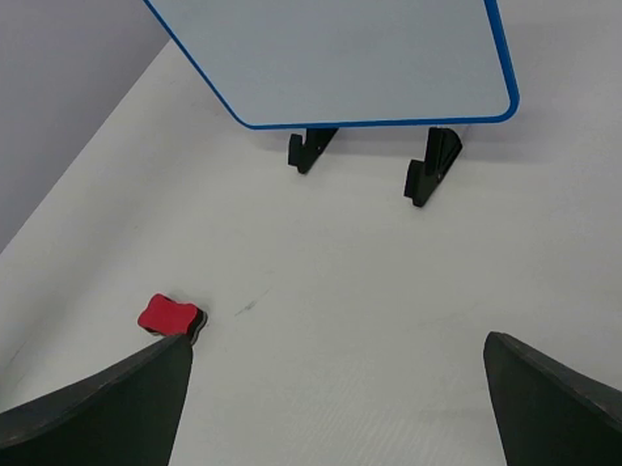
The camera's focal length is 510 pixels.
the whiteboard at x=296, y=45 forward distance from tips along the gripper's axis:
33 cm.
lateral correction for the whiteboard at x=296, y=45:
Left.
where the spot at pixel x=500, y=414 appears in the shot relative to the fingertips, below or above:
Below.
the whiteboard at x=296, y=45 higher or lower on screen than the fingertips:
Higher.
